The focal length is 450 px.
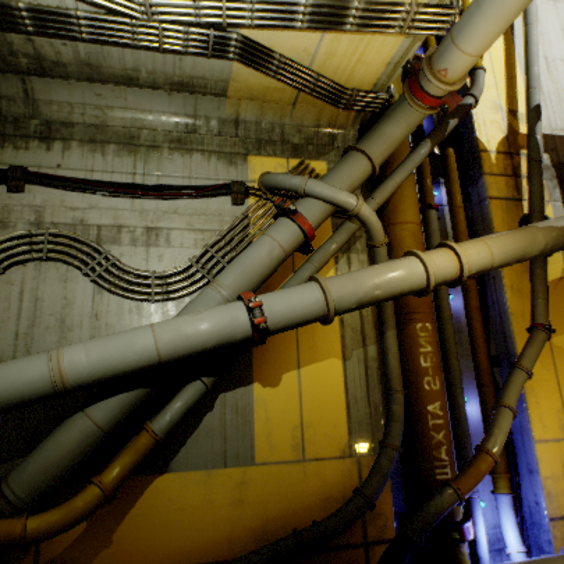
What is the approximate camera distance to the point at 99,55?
567cm

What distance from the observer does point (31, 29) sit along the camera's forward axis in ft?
16.7

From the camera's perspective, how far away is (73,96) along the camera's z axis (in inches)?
248

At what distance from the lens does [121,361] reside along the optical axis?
4648 millimetres

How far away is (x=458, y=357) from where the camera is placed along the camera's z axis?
24.4ft

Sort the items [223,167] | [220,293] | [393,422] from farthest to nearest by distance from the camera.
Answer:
[223,167] > [393,422] > [220,293]

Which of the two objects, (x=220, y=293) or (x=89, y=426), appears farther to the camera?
(x=220, y=293)

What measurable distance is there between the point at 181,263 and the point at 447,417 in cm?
437

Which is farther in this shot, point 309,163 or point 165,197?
point 309,163

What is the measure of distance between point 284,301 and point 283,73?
3.19m

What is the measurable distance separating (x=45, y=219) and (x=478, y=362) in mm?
6731

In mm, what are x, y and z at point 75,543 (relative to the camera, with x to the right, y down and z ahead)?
(-2352, 2971, 5205)

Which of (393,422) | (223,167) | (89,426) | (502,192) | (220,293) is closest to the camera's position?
(89,426)

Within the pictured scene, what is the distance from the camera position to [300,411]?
6160mm

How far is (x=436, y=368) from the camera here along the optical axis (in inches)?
257

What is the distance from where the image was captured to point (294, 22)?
5.14 metres

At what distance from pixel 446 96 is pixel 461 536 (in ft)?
19.0

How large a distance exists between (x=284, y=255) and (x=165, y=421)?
251 centimetres

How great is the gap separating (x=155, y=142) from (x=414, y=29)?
12.7 feet

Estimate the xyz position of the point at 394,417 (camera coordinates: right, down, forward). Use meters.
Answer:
(1.54, 1.84, 6.19)

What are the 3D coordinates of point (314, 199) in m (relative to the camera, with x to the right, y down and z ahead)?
(0.44, -1.16, 6.18)

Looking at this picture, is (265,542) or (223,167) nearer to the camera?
(265,542)

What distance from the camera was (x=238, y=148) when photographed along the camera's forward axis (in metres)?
6.92
